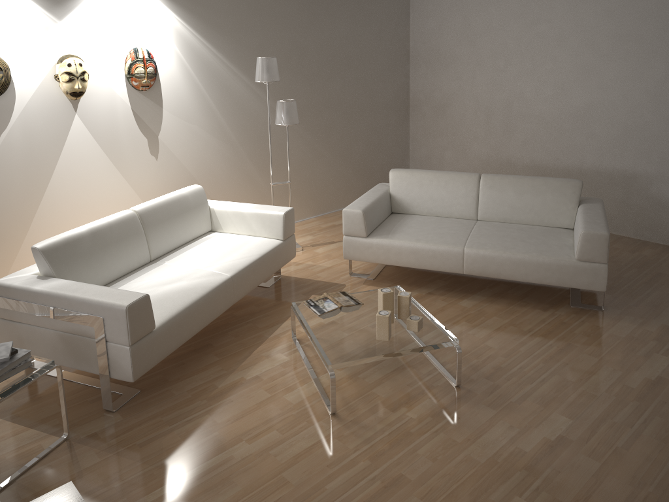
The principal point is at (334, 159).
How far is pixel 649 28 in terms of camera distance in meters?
4.78

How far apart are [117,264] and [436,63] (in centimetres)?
422

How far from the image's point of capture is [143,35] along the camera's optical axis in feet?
14.7

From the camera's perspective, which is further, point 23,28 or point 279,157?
point 279,157

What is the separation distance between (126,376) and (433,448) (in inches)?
57.2

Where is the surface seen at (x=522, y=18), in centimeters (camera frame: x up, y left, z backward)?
(138, -184, -559)

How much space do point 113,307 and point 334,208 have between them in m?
3.63

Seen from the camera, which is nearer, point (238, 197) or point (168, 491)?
point (168, 491)

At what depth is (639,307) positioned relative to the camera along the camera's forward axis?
3778 mm

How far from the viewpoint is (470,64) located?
20.0 feet

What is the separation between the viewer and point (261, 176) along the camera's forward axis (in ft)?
17.8

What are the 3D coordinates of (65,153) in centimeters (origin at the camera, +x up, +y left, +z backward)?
(4, 197, -419)

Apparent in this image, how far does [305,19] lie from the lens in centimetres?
555

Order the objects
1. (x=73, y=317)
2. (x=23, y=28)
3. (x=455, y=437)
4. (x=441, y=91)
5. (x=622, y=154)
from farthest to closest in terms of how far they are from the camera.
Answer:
(x=441, y=91), (x=622, y=154), (x=23, y=28), (x=73, y=317), (x=455, y=437)

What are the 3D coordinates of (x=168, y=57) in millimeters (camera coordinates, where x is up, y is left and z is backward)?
(828, 1347, -4636)

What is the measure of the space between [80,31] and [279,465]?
325 cm

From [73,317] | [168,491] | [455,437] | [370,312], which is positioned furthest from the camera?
[370,312]

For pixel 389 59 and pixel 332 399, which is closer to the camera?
pixel 332 399

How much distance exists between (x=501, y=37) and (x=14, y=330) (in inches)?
191

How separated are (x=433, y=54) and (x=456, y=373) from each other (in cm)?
421

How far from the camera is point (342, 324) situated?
3.10m

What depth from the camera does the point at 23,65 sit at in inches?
154

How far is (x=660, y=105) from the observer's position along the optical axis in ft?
15.8
